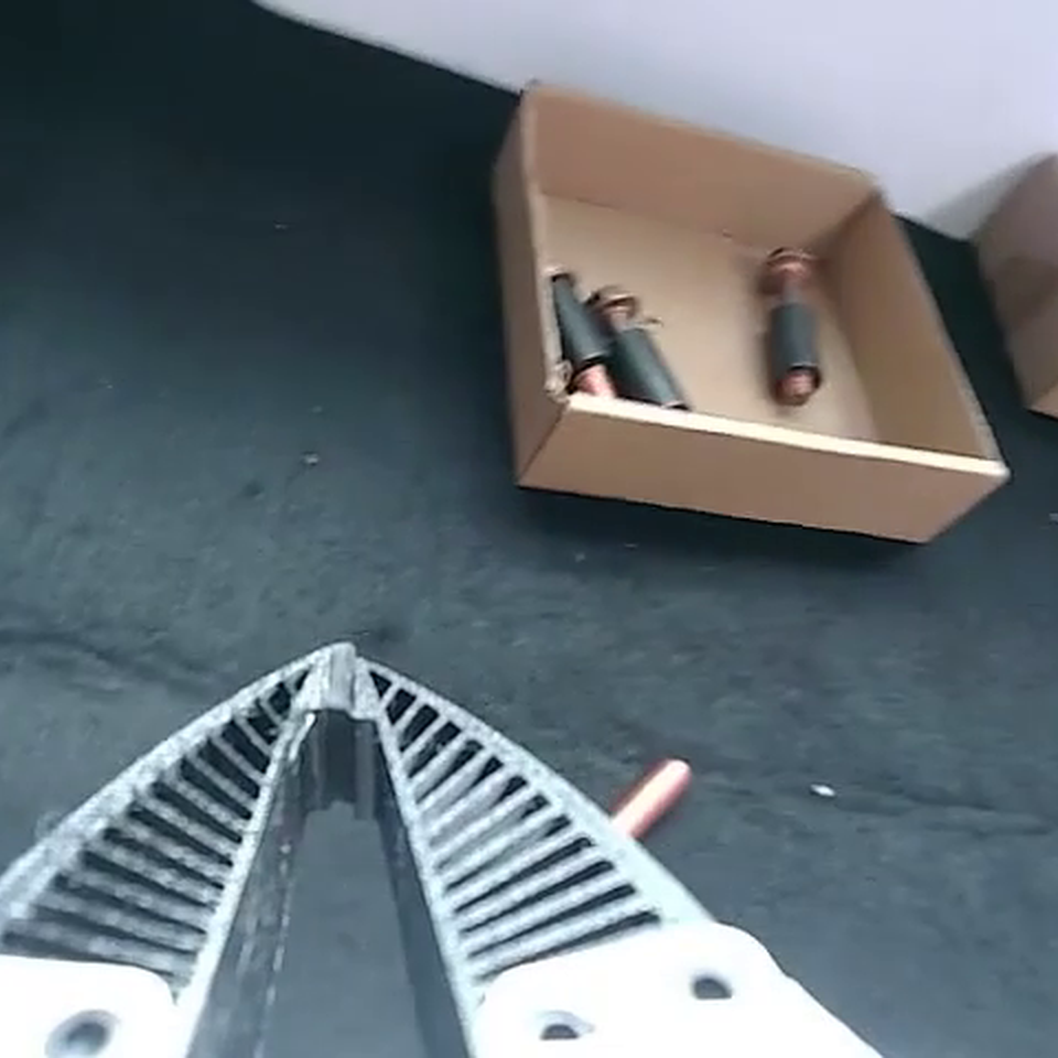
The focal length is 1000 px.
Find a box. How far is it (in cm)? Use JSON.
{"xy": [739, 477], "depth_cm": 29.7}
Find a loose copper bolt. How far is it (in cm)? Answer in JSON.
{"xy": [649, 792], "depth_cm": 23.7}
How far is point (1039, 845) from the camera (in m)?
0.28
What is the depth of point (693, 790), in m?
0.25
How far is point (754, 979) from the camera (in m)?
0.07
